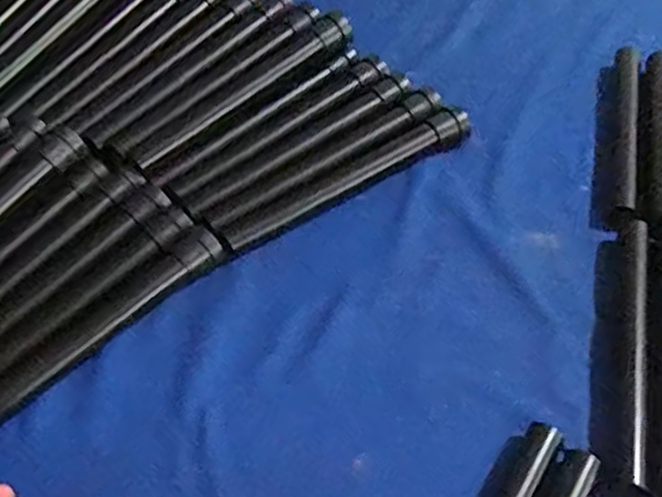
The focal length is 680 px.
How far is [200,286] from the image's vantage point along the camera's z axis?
54.6cm

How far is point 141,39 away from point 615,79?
0.463m

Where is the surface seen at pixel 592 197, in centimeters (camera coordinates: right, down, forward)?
(22.3, -4.3, 57.1)

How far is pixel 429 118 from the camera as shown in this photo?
2.044ft

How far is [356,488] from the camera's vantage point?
44.6 cm

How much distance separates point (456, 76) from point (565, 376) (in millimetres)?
352

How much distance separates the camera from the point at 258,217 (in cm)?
58.1

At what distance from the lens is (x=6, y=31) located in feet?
2.180

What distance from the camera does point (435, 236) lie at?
57.0 cm

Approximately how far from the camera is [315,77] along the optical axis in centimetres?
67.0

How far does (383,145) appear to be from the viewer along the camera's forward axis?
2.038 ft

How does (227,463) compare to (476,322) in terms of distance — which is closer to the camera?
(227,463)

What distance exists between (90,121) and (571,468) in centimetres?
49.1

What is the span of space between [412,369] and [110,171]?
31.2 cm

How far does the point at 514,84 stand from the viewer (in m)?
0.683

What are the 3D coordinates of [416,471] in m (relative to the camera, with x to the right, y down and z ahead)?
(0.058, 0.151, 0.451)

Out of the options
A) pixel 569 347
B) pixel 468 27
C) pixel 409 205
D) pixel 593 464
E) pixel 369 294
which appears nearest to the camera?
pixel 593 464

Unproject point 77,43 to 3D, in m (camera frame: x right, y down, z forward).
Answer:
(-0.241, -0.195, 0.670)

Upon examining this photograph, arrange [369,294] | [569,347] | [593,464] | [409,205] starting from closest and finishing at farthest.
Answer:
[593,464] → [569,347] → [369,294] → [409,205]

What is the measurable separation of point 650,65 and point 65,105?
0.550 m

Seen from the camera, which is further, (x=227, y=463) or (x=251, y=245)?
(x=251, y=245)

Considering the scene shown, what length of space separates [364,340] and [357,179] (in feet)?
0.532

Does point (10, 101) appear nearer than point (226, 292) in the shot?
No
